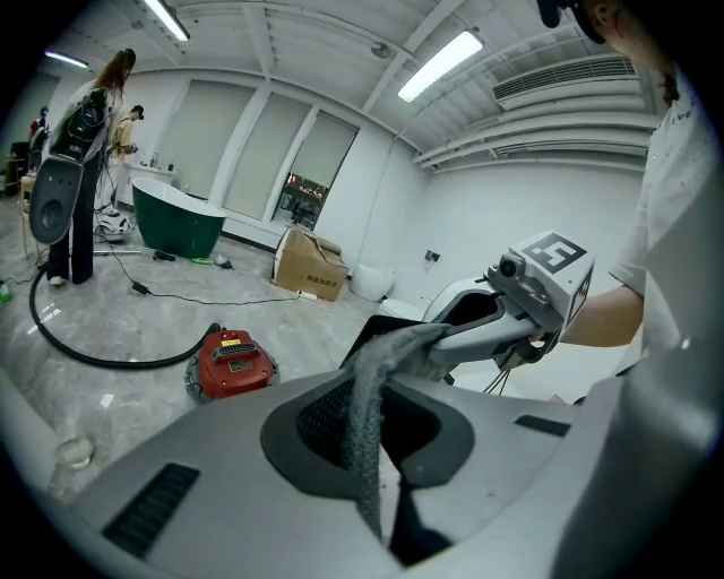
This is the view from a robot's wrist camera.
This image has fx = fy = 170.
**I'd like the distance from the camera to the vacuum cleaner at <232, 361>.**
40.4 centimeters

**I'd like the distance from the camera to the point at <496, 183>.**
155.9 centimeters

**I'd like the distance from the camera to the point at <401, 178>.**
272.0 centimeters

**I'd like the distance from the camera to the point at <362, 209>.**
279.7 centimeters

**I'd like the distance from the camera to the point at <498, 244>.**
145.2 centimeters

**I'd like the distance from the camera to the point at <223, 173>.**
198.7 centimeters

